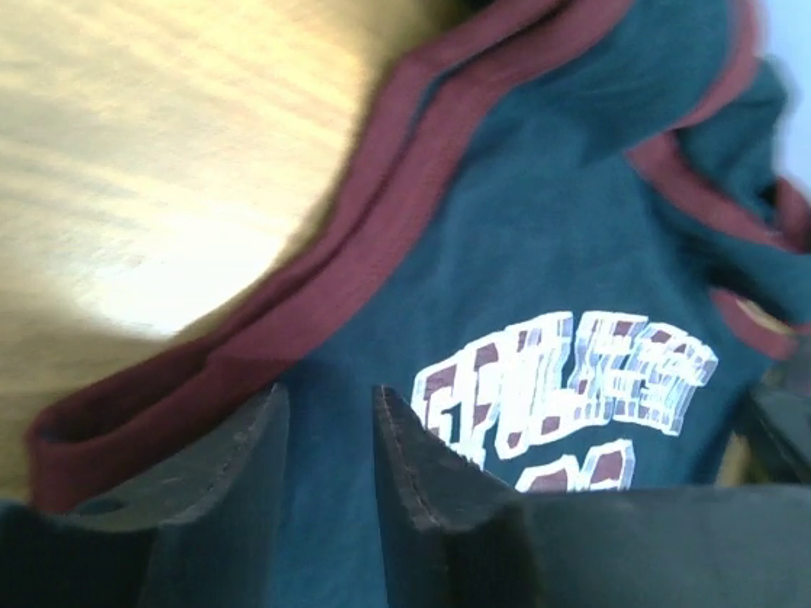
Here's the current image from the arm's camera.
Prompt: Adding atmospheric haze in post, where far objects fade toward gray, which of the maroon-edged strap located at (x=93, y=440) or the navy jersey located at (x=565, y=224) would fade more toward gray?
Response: the navy jersey

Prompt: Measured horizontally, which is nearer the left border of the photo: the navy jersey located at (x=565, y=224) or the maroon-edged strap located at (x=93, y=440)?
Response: the maroon-edged strap

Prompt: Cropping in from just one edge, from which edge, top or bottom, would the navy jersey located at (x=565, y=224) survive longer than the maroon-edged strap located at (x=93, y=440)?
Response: bottom

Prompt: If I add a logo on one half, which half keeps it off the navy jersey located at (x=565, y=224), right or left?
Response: left

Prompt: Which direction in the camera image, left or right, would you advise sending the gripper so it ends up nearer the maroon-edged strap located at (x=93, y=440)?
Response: left

